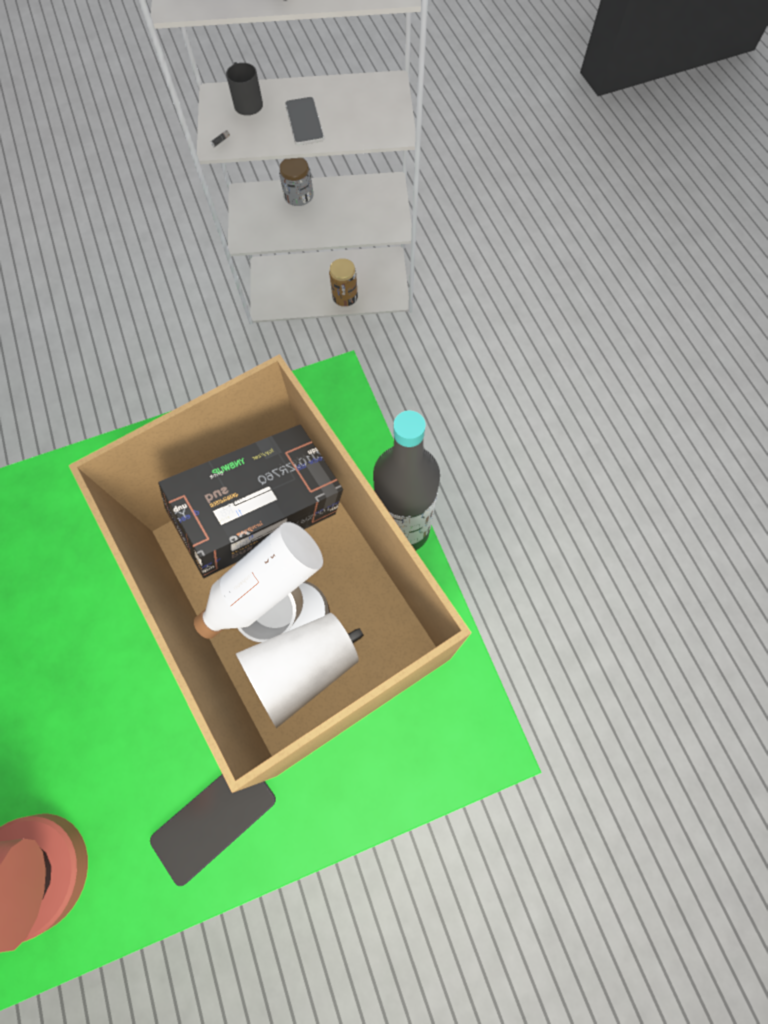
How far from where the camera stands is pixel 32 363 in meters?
1.91

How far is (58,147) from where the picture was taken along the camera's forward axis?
223.9cm

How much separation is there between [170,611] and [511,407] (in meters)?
1.39

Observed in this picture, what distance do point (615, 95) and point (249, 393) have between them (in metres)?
2.41

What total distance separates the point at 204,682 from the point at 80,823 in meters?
0.28

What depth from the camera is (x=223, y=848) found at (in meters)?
0.70

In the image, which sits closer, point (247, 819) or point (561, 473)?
point (247, 819)

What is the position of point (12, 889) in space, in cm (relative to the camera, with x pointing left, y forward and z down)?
(36.0, 57.8, 36.5)

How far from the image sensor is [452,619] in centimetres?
58.7

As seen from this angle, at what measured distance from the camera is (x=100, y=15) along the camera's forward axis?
250.7cm

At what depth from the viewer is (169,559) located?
0.83 meters

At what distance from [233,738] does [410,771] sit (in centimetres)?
24.0

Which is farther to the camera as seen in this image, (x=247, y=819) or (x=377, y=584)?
(x=377, y=584)

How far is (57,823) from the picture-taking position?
0.69 meters

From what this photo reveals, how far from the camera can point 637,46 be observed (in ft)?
7.11

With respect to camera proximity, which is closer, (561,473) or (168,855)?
(168,855)

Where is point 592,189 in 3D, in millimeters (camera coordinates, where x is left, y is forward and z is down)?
(-747, 2138, -1155)
